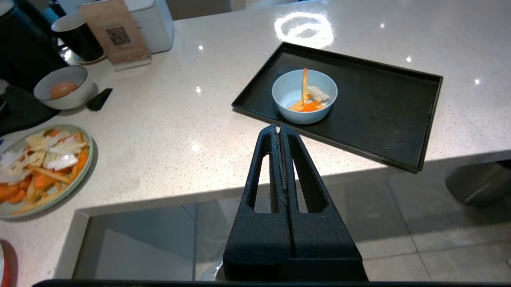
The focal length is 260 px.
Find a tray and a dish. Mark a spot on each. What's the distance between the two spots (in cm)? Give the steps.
Tray: pixel (375, 124), depth ≈ 48.5 cm
Dish: pixel (41, 188), depth ≈ 45.9 cm
Offset in the image plane ≈ 61.3 cm
Depth offset = 48.5 - 45.9 = 2.6 cm
Straight-line distance = √(offset in the image plane² + depth offset²) = √(61.3² + 2.6²) = 61.4 cm
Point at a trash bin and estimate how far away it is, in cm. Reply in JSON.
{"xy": [478, 183], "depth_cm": 107.8}
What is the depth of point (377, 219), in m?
1.17
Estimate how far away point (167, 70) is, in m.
0.65
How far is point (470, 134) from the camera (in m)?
0.46
